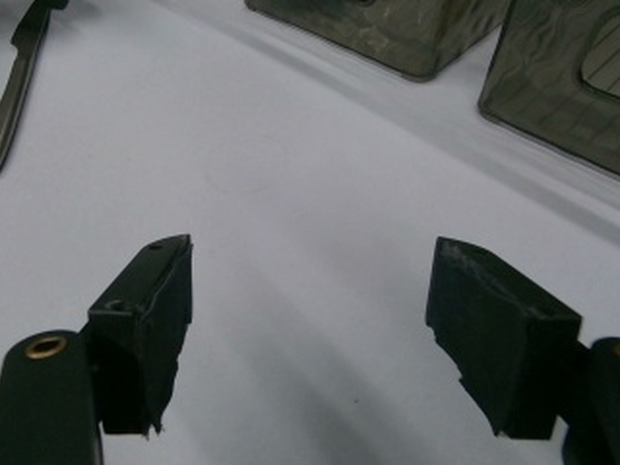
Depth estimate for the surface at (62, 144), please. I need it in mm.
213 mm
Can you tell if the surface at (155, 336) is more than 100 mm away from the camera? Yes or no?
no
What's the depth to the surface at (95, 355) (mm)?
64 mm
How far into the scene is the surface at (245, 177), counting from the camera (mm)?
193 mm
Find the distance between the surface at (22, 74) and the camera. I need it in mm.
248 mm
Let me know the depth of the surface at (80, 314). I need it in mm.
154 mm
